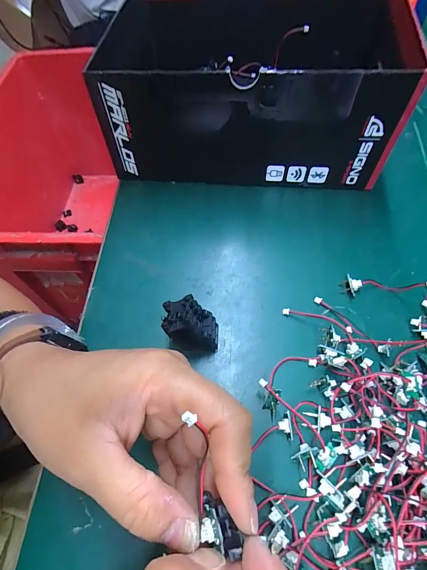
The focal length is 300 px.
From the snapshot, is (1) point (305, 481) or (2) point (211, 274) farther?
(2) point (211, 274)

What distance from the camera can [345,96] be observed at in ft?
0.78

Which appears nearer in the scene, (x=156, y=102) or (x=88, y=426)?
(x=88, y=426)

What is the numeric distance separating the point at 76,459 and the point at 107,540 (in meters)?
0.08

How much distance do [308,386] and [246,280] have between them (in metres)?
0.09

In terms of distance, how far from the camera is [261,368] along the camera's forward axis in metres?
0.20

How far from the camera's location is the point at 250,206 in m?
0.30

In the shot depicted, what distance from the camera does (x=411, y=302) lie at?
22.7 cm

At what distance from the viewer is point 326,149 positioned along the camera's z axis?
27.4 centimetres

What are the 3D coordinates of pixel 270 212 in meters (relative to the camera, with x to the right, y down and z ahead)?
(0.051, -0.061, 0.295)

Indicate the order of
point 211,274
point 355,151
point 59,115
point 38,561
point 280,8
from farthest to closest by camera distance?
point 59,115, point 280,8, point 355,151, point 211,274, point 38,561

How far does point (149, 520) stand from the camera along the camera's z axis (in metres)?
0.10

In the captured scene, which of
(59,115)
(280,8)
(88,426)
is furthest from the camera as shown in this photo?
(59,115)

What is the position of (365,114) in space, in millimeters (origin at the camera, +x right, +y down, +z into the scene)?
(109, -118, 247)

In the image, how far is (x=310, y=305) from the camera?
0.748 feet

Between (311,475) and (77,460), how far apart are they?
128mm

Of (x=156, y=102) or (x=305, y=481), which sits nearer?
(x=305, y=481)

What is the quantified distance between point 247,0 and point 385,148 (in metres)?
0.23

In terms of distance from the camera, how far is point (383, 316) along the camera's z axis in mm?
222

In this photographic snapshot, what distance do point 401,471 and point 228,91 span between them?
10.82 inches

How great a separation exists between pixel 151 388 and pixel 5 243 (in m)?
0.42

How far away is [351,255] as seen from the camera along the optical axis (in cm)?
25.6

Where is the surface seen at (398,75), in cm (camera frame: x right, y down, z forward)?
(11.9, -13.1, 22.7)
